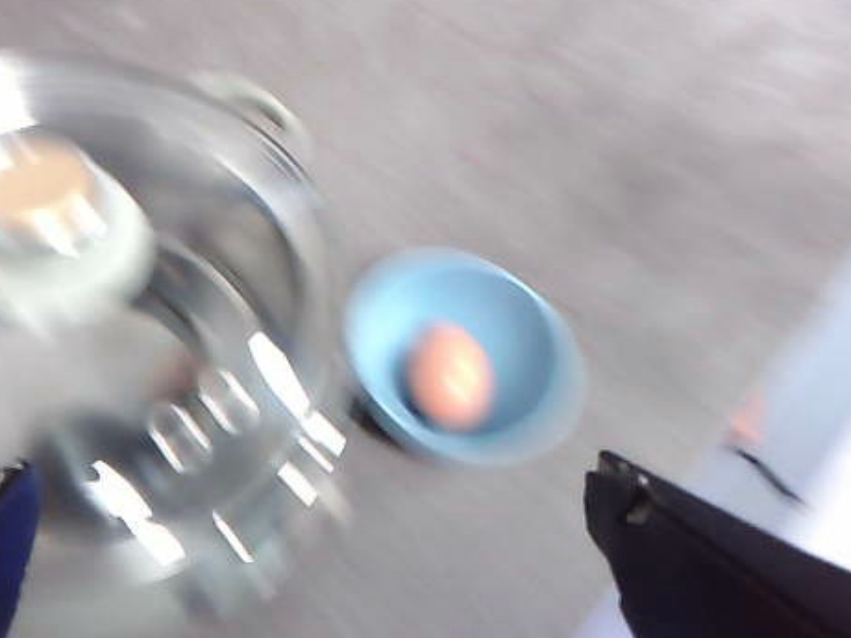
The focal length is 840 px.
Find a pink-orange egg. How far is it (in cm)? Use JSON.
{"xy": [450, 374], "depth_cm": 45.4}
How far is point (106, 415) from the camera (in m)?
0.426
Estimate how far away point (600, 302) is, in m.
0.543
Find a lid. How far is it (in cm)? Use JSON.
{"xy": [45, 315], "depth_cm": 30.3}
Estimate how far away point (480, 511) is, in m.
0.458
